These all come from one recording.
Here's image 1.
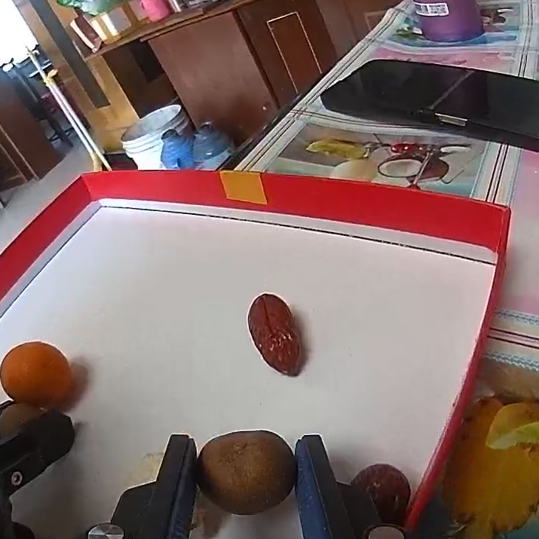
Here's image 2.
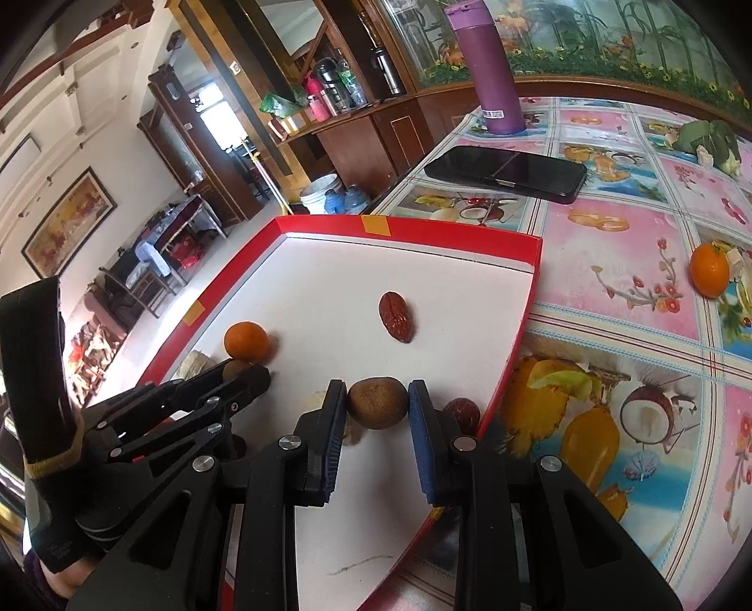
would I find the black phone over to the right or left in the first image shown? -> right
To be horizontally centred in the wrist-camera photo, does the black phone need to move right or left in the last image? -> left
